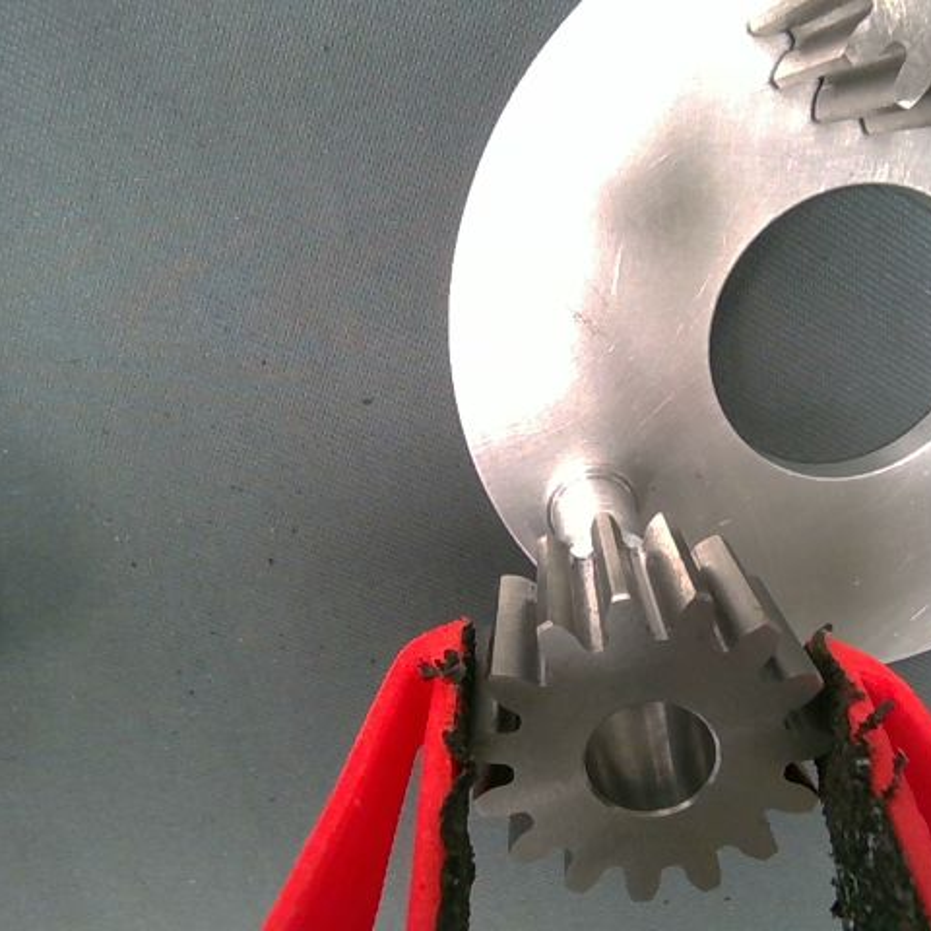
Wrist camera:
> Test: the small pale-silver short-toothed gear seen at column 650, row 683 width greater than 8.4 centimeters? Answer yes or no.
no
> what depth is the small pale-silver short-toothed gear seen at column 650, row 683 at
No need to be exact. Use a full sentence.
The small pale-silver short-toothed gear seen at column 650, row 683 lies at roughly 8 centimeters from the camera.
